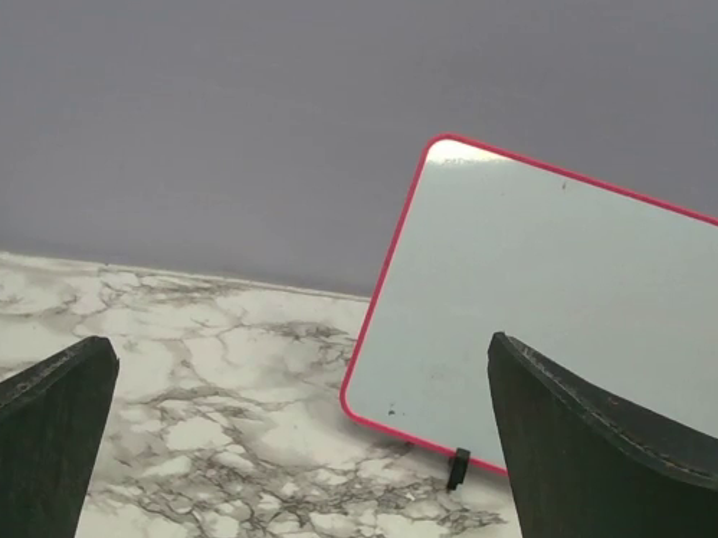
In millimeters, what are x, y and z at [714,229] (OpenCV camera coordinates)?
(343, -38, 615)

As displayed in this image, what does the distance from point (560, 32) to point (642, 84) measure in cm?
12.9

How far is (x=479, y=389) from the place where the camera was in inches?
23.55

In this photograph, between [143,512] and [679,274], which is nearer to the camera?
[143,512]

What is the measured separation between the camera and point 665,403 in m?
0.59

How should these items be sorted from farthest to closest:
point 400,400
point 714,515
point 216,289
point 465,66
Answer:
point 216,289 > point 465,66 > point 400,400 > point 714,515

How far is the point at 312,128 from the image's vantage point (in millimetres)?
701

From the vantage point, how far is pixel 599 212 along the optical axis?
24.27 inches

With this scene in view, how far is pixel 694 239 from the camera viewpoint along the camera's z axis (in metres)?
0.61

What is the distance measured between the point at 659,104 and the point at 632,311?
0.977ft

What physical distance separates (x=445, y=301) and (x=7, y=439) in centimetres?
53.0

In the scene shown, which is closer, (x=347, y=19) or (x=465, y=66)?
(x=347, y=19)

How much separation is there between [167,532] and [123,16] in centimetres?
48.0

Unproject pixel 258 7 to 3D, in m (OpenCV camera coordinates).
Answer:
(-0.102, -0.263, 0.621)

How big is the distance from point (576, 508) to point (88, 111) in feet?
2.19

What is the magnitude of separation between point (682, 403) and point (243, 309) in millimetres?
468

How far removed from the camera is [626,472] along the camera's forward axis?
82 mm

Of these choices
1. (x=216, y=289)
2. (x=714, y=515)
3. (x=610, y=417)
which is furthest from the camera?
(x=216, y=289)

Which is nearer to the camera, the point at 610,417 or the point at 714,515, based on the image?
the point at 714,515

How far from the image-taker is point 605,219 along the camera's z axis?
24.24 inches

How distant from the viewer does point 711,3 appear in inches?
27.50

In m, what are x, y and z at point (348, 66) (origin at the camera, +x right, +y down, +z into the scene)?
(-0.011, -0.217, 0.670)

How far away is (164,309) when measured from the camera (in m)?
0.69
